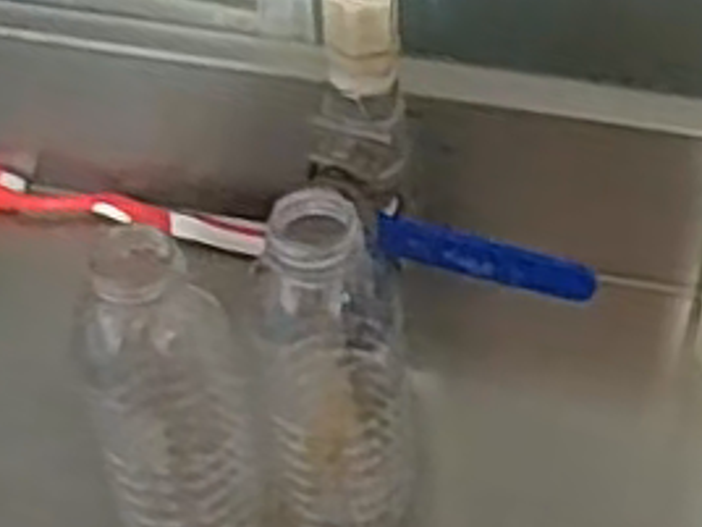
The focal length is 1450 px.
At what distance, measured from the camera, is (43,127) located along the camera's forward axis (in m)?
0.752

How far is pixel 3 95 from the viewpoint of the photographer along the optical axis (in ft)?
2.451

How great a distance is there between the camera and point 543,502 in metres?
0.626

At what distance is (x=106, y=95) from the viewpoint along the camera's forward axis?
712mm

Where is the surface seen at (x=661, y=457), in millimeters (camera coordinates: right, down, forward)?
(135, 84, 623)

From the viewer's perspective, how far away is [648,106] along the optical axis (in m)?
0.590

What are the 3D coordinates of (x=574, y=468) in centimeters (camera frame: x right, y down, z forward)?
(9.8, 8.9, 62.9)

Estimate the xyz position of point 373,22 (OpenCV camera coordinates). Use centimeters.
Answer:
(0.8, -8.5, 51.5)

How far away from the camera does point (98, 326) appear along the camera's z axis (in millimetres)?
499

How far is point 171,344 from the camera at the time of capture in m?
0.517

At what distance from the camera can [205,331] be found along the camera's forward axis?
20.87 inches

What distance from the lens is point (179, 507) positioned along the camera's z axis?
1.906 feet
